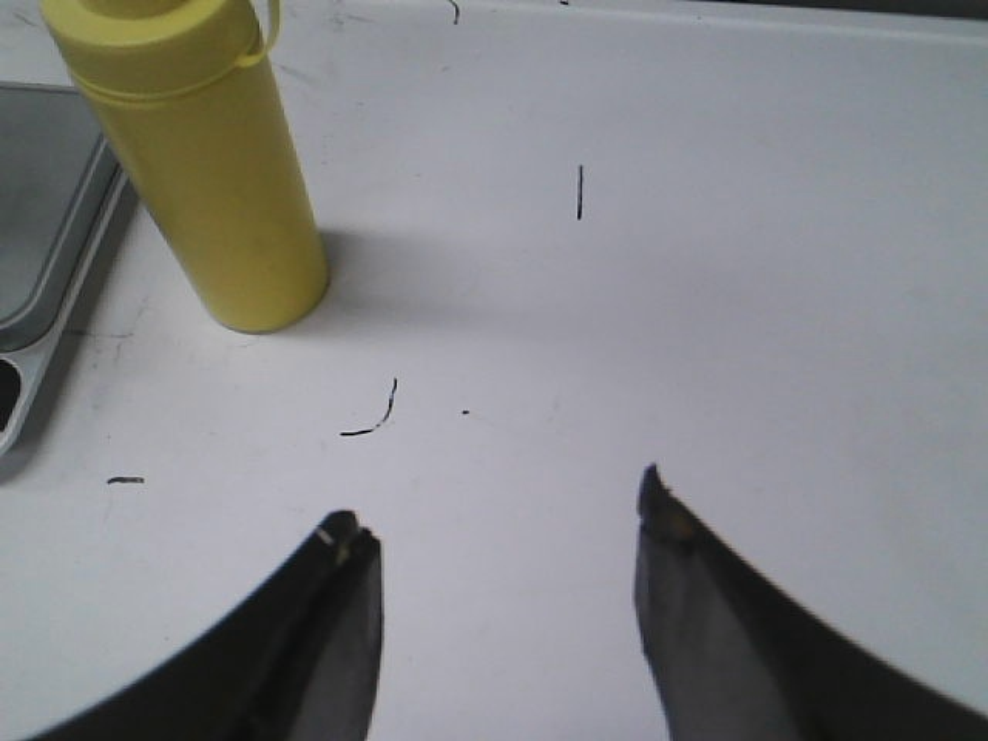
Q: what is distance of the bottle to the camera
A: 237 millimeters
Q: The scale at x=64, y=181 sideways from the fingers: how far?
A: 204 millimeters left
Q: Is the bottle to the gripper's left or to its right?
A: Left
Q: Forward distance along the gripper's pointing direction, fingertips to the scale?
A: 265 millimeters
